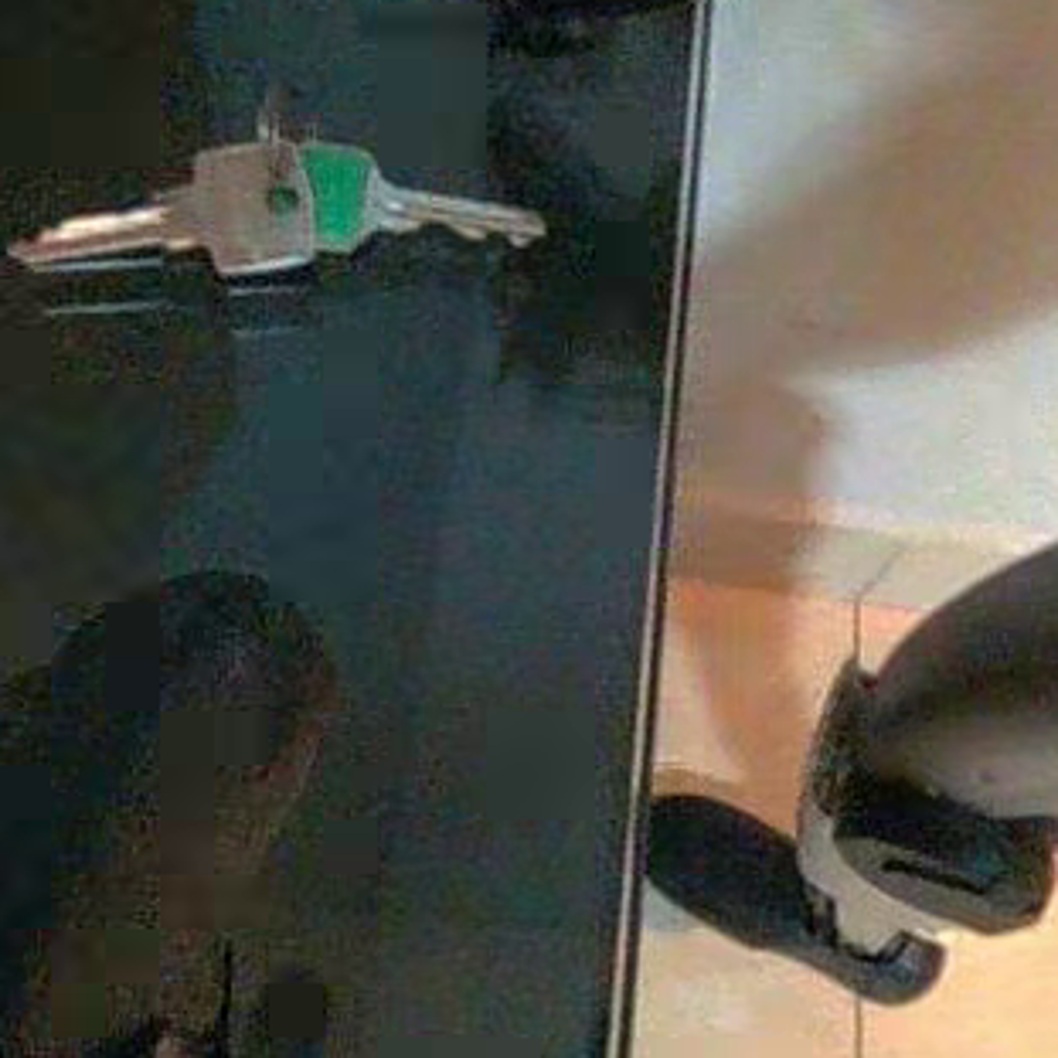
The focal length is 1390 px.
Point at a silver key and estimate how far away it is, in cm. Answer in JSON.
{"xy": [243, 209], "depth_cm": 24.9}
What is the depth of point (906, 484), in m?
0.822
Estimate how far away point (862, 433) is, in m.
0.773
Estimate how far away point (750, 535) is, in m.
0.896
